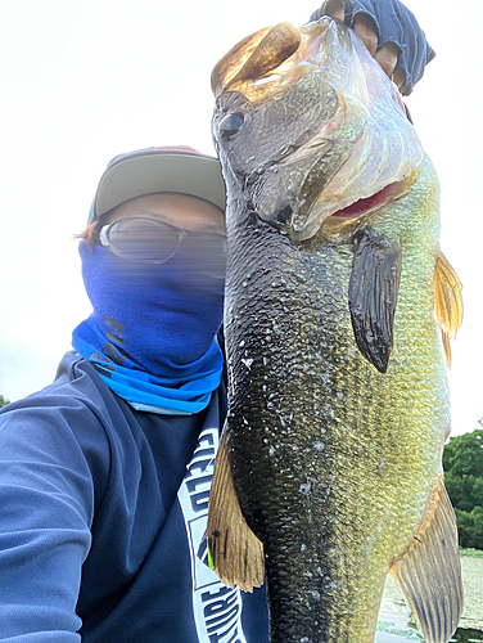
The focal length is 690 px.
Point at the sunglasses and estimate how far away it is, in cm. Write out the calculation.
Location: (165, 243)
Edge pixels: (99, 232), (225, 256)
Apparent size = sqrt((225 - 99)**2 + (256 - 232)**2) = 128 px
Real size ~ 13.7 cm
Distance from the camera = focal length * real size / apparent size = 690 * 13.7 / 128 = 73.9 cm
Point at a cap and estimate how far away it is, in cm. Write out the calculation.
Location: (158, 178)
Edge pixels: (98, 185), (220, 170)
Apparent size = sqrt((220 - 98)**2 + (185 - 170)**2) = 123 px
Real size ~ 13.2 cm
Distance from the camera = focal length * real size / apparent size = 690 * 13.2 / 123 = 74.0 cm
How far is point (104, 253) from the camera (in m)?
0.757
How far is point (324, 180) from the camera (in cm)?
52.5
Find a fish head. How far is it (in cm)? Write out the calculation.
Location: (310, 127)
Edge pixels: (253, 35), (359, 215)
Apparent size = sqrt((359 - 253)**2 + (215 - 35)**2) = 209 px
Real size ~ 16.5 cm
Distance from the camera = focal length * real size / apparent size = 690 * 16.5 / 209 = 54.5 cm
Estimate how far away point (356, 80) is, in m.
0.556
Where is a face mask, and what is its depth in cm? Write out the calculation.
Location: (153, 310)
Edge pixels: (82, 269), (219, 349)
Apparent size = sqrt((219 - 82)**2 + (349 - 269)**2) = 159 px
Real size ~ 16.8 cm
Distance from the camera = focal length * real size / apparent size = 690 * 16.8 / 159 = 72.9 cm
